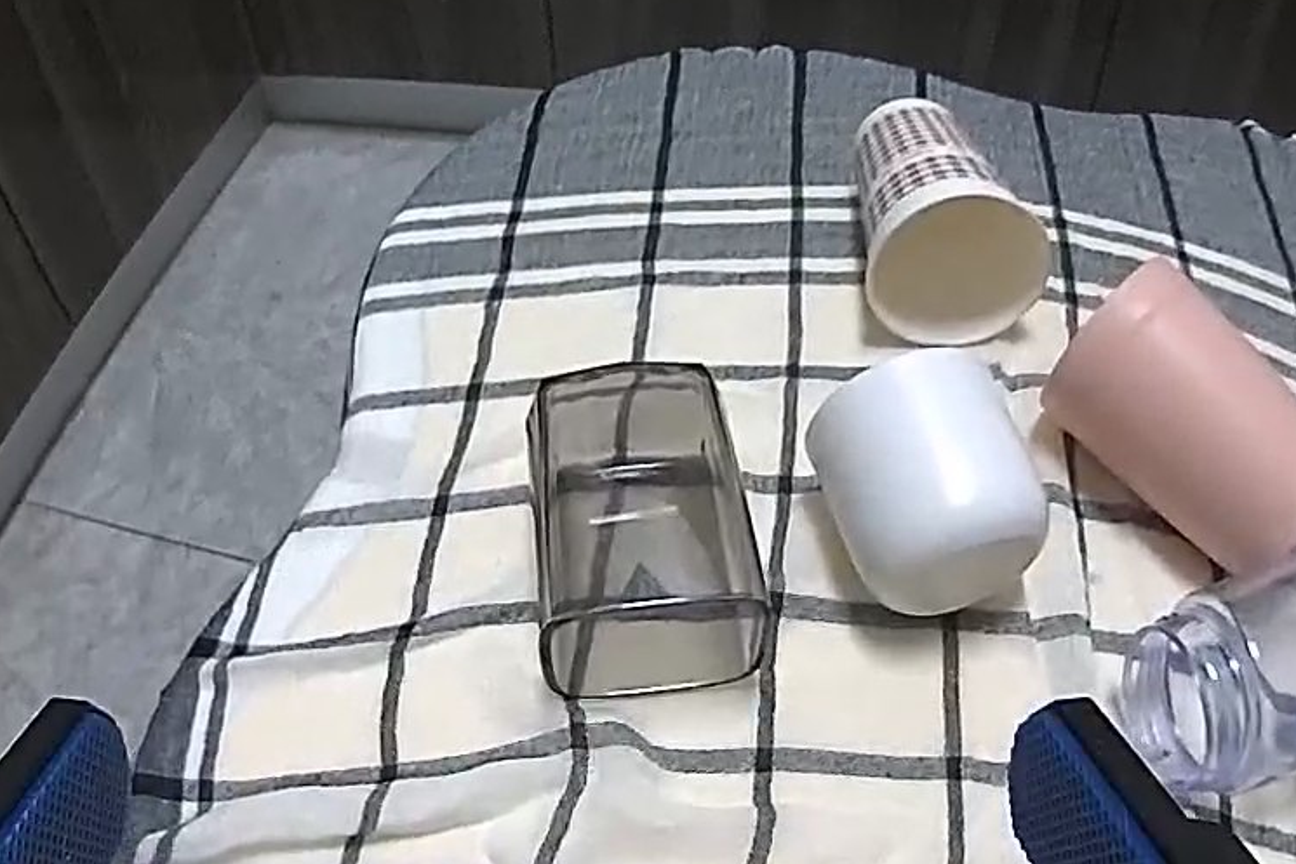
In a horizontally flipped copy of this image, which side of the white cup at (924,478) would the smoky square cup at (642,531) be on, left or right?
right
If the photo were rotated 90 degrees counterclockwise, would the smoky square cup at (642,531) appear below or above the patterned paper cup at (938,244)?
below
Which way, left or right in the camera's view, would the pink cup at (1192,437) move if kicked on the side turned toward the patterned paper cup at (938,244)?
right
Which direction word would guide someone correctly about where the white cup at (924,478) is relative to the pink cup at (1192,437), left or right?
left
